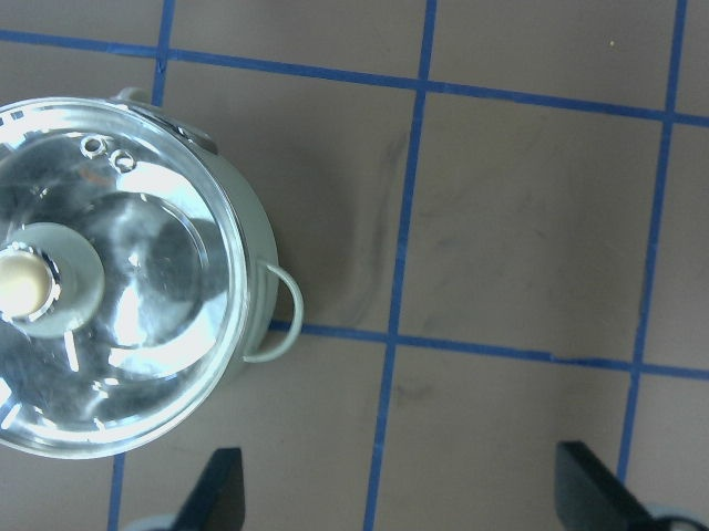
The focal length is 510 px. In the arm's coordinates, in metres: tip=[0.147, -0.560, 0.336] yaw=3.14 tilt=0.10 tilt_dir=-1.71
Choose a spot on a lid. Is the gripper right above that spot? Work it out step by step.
Lid: pixel (124, 299)
Where the gripper would land: (366, 327)
Offset right in the image: about -0.179 m
Offset up in the image: about 0.038 m
Image right, in the arm's axes = (cos(yaw), sin(yaw)) = (cos(3.14), sin(3.14)) = (-1.000, 0.002)
Image up, in the arm's axes = (-sin(yaw), cos(yaw)) = (-0.002, -1.000)
Move = offset right * image right + offset up * image up = -0.179 * (-1.000, 0.002) + 0.038 * (-0.002, -1.000) = (0.179, -0.038) m
Target = tip + move = (0.147, -0.560) + (0.179, -0.038) = (0.326, -0.598) m
Length of the move = sqrt(0.179^2 + (-0.038)^2) = 0.183 m
Lined up (within 0.02 m)? 0.183 >= 0.02, so no
